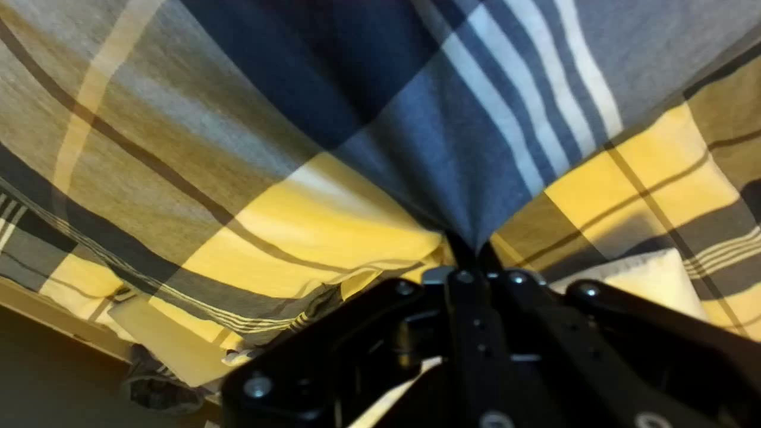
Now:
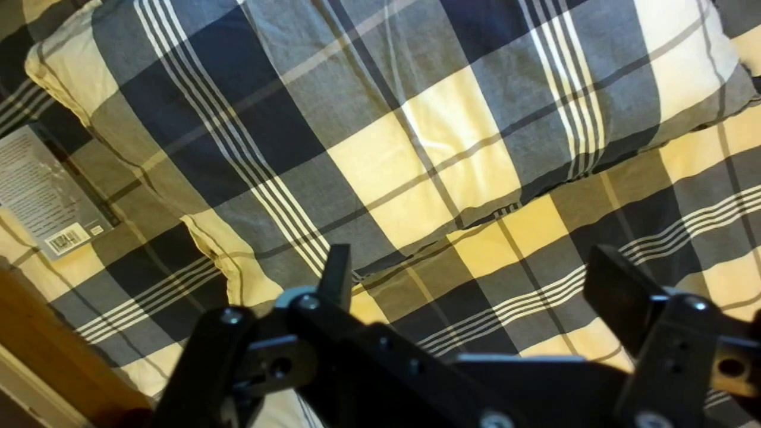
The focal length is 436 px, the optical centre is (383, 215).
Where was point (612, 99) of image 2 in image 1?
out of view
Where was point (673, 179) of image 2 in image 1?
out of view
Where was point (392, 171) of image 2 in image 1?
out of view
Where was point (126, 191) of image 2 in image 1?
out of view
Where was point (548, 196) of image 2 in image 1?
out of view
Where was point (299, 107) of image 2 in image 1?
out of view
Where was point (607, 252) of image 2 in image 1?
on the gripper
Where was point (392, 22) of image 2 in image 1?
out of view
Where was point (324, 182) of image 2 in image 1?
out of view
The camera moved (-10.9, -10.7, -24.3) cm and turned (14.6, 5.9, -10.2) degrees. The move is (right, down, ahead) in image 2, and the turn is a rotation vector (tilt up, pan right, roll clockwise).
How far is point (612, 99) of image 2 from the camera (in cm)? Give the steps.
In image 1: out of view, so can't triangulate
Depth by eye: about 43.4 cm
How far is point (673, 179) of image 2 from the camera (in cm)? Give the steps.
In image 1: out of view, so can't triangulate
Depth by eye: about 61.1 cm
